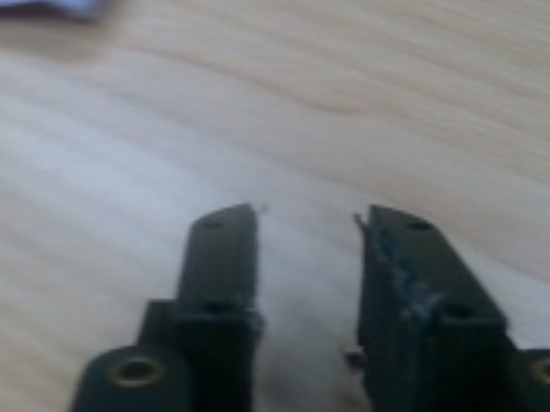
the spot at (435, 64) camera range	14.8 centimetres.
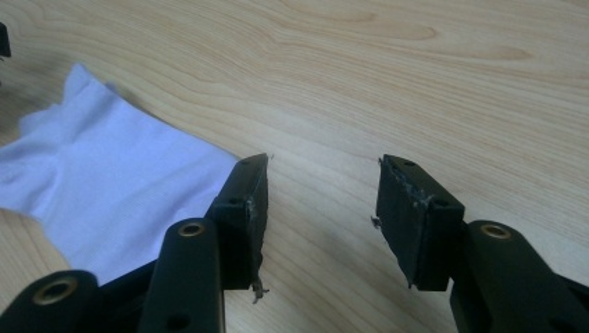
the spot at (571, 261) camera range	11.5 centimetres.
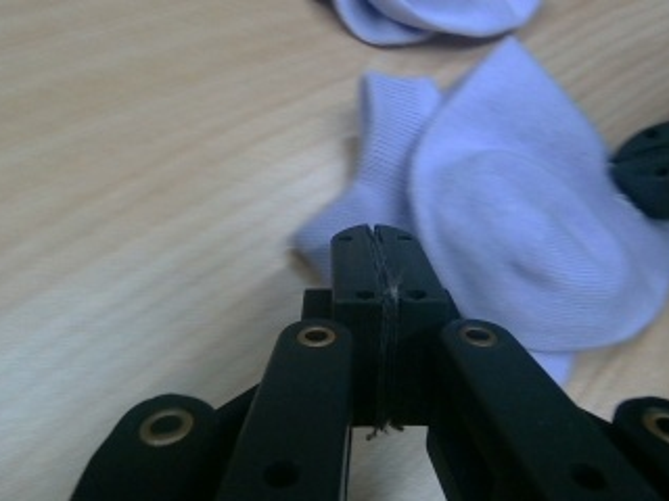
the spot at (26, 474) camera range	8.7 centimetres.
